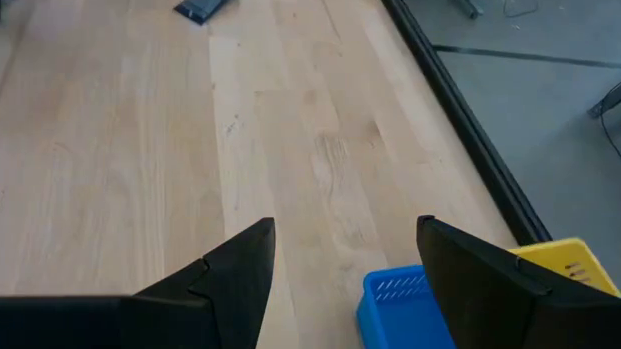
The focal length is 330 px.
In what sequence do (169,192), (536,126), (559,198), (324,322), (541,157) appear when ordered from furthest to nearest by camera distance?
(536,126), (541,157), (559,198), (169,192), (324,322)

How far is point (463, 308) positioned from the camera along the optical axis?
0.257ft

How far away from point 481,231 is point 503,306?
0.308 m

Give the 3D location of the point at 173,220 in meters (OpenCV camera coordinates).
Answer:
(-0.115, 0.038, 0.271)

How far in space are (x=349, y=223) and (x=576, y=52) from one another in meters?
3.353

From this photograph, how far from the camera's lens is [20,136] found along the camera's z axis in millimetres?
280

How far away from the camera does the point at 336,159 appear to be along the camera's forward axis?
1.136 ft

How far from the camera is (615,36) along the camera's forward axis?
9.747ft

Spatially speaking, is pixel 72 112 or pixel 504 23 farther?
pixel 504 23

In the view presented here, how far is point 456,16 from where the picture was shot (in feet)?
8.263

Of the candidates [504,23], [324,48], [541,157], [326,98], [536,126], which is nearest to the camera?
[326,98]

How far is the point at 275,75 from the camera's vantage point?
0.398 meters

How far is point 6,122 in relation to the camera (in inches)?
11.19

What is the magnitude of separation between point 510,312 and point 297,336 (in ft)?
0.687

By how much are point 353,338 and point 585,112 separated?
2.696m

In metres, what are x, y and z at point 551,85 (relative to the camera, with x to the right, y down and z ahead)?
(1.715, -0.634, 2.249)

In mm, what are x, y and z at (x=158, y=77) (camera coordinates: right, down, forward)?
(-166, -106, 353)

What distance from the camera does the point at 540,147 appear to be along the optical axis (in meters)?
1.821

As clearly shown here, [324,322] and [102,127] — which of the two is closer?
[324,322]

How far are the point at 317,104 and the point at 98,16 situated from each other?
11.07 inches

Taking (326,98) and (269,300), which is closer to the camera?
(269,300)

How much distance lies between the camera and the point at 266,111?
1.187ft

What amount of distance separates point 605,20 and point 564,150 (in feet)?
7.653
